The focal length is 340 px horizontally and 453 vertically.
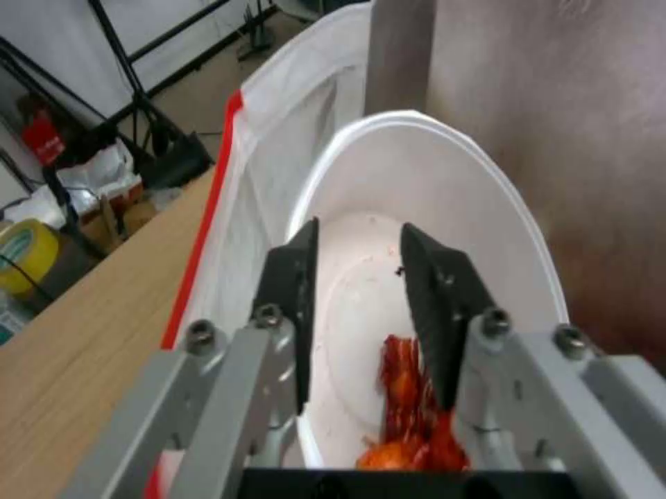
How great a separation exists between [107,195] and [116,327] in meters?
1.322

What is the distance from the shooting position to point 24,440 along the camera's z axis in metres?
0.416

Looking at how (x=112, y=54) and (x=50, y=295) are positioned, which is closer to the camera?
(x=50, y=295)

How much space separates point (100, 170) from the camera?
157.2cm

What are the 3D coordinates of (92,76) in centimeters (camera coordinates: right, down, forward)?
(-164.2, -89.7, 228.7)

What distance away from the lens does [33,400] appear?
1.449 feet

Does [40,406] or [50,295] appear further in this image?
[50,295]

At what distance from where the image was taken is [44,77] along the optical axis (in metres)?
2.013

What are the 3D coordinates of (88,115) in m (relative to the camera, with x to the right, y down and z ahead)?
(-1.685, -0.703, 2.308)

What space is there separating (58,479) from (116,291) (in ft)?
0.674

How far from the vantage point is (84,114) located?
2293 millimetres

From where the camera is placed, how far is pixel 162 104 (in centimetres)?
254.8

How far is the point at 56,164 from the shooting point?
76.88 inches

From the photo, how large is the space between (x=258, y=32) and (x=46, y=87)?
153.0 cm

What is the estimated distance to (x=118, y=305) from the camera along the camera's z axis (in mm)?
503

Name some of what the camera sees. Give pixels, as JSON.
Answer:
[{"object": "white bowl", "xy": [416, 180]}]

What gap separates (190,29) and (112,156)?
4.434 feet

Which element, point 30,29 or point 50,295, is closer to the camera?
point 50,295
